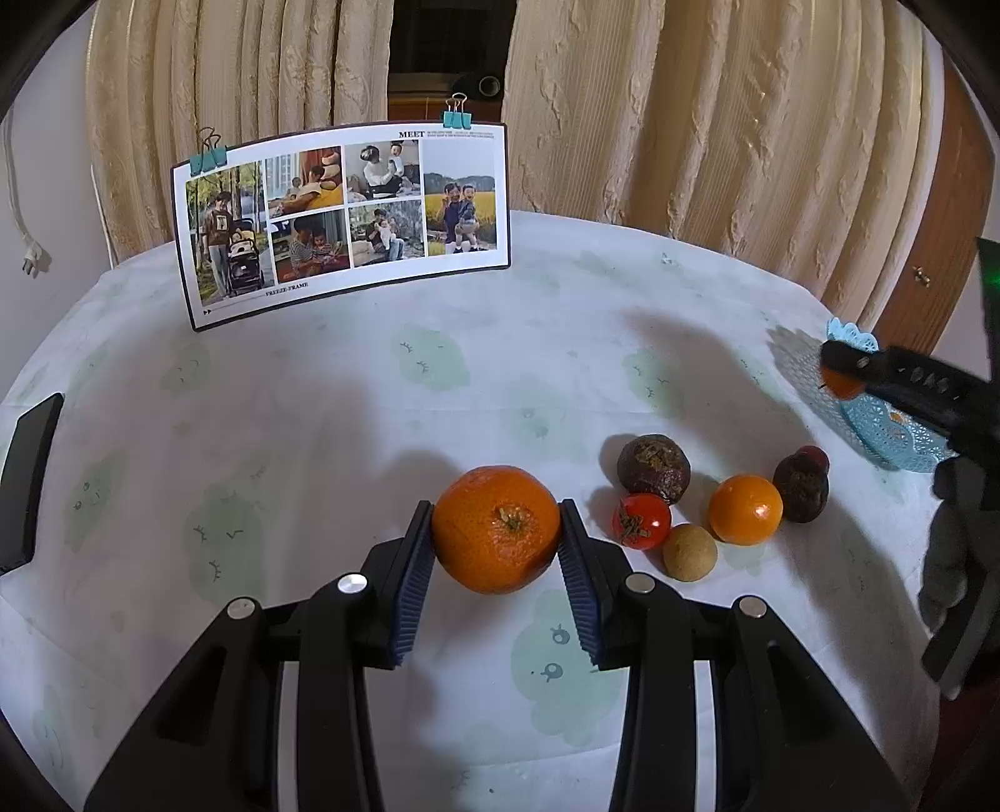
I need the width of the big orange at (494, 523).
~37 mm
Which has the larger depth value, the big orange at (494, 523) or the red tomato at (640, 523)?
the red tomato
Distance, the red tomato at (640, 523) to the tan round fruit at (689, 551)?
~26 mm
